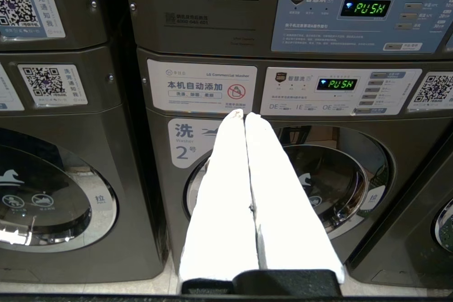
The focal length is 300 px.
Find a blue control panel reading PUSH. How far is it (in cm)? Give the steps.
Location: (336, 18)
Edges: (276, 17), (452, 21)
Apparent size = √((452 - 276)² + (21 - 17)²) = 176 px
Physical size ≈ 27.8 cm
Depth = focal length · physical size / apparent size = 300 · 27.8 / 176 = 47.4 cm
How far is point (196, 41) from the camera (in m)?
0.48
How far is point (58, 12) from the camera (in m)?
0.45
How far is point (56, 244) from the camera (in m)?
0.91
